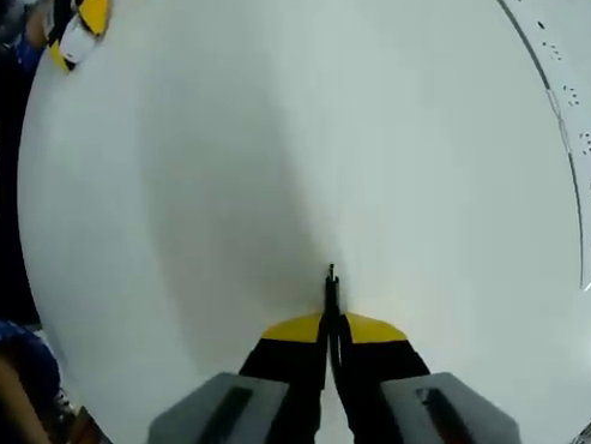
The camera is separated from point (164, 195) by 13 cm.
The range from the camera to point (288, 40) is 12 cm.
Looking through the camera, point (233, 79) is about 13 cm away.
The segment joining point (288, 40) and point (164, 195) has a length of 12 cm.
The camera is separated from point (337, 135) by 12 cm.
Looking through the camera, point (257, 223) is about 13 cm away.
